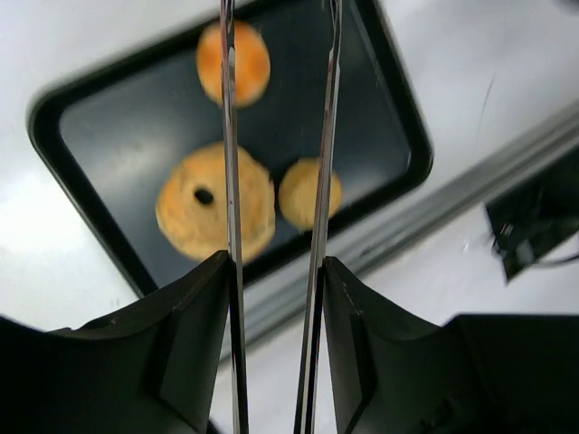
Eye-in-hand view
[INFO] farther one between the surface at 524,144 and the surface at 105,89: the surface at 524,144
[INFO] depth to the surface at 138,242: 34.4 cm
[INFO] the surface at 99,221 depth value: 31.9 cm
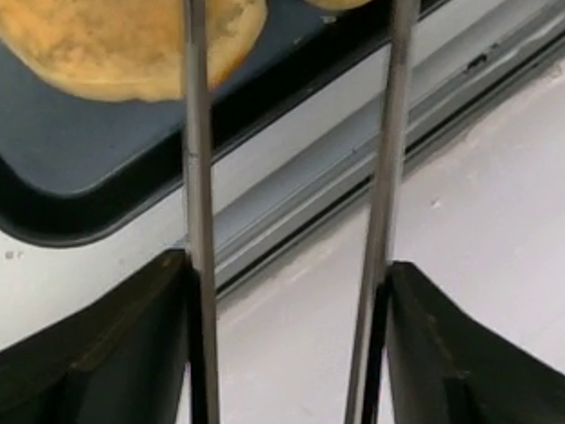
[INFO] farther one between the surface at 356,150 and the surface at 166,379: the surface at 356,150
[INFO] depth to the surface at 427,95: 36.6 cm
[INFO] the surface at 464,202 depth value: 38.3 cm
